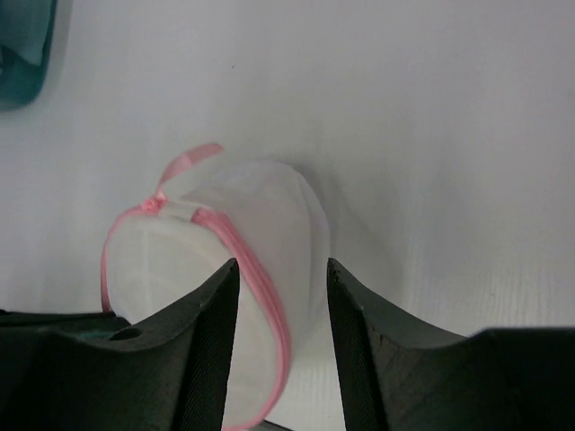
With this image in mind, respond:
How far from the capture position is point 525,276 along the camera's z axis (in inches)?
9.39

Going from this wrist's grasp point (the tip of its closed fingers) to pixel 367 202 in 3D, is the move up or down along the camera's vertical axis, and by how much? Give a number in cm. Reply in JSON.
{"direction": "up", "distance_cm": 3.2}

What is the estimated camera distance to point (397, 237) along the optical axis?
10.96 inches

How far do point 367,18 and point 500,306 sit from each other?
0.26 meters

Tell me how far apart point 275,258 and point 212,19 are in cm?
30.7

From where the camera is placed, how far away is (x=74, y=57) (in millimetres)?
503

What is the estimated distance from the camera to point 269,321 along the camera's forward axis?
0.20 meters

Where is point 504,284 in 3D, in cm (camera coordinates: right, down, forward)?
(15.3, 4.7, 24.3)

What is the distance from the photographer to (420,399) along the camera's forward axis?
0.06 m

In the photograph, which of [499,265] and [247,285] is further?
[499,265]

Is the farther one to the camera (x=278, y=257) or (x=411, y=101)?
(x=411, y=101)

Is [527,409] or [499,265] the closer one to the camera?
[527,409]

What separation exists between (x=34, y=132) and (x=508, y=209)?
24.62 inches

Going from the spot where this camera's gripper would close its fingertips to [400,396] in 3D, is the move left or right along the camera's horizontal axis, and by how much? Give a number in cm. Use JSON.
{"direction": "right", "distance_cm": 2.1}

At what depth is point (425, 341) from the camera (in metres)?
0.07

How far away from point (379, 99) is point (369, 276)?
5.82 inches

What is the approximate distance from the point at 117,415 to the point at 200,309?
4.1 centimetres

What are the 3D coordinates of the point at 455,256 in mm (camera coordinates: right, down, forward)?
(125, 30, 259)

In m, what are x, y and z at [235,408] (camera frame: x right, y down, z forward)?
(-0.031, 0.119, 0.216)

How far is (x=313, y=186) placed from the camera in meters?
0.32

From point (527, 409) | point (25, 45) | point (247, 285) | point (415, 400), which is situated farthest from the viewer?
point (25, 45)

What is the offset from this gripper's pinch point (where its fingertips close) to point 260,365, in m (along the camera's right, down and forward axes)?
(-0.013, 0.066, 0.056)

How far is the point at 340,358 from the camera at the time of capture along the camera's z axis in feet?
0.37

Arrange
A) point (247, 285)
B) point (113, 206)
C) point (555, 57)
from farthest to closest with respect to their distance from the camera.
point (113, 206) → point (555, 57) → point (247, 285)

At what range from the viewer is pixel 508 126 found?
25.0 cm

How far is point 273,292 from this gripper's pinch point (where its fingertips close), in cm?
5.6

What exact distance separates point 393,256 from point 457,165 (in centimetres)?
8.4
